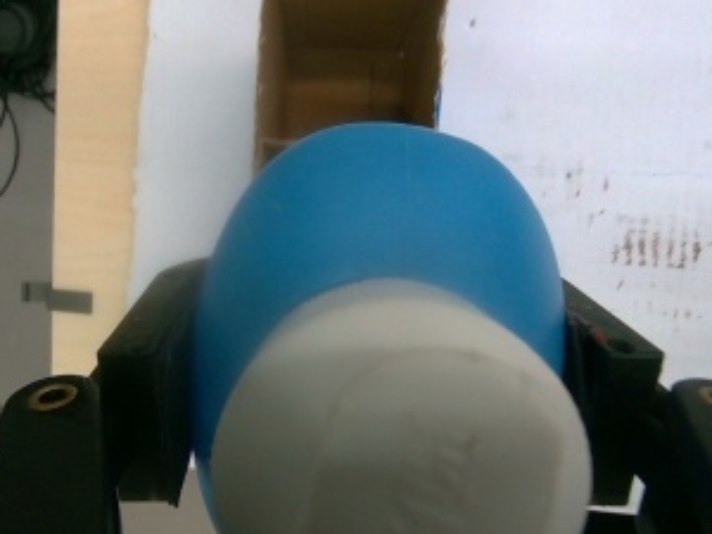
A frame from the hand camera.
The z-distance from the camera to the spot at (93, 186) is 17.8 inches.
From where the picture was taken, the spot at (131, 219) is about 17.9 inches away.
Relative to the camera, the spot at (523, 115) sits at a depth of 17.5 inches.
